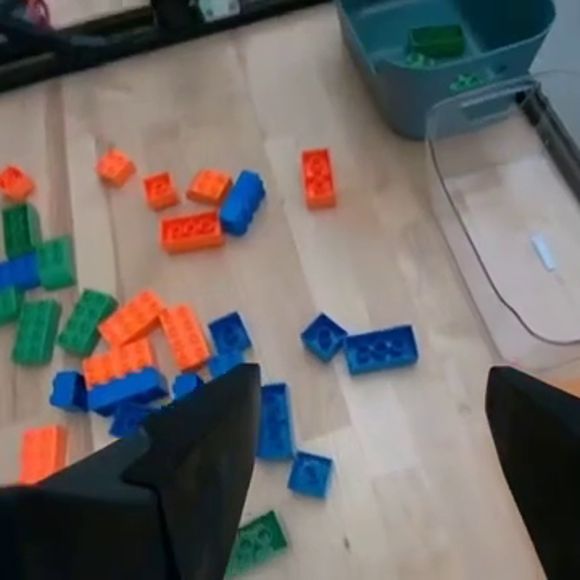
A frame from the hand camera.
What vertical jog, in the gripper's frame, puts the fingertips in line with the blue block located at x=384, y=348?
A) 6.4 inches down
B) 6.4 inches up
A)

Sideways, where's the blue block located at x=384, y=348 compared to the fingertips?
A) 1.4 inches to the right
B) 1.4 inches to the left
A)

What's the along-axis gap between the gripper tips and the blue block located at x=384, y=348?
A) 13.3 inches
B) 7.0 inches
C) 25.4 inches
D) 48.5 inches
A)

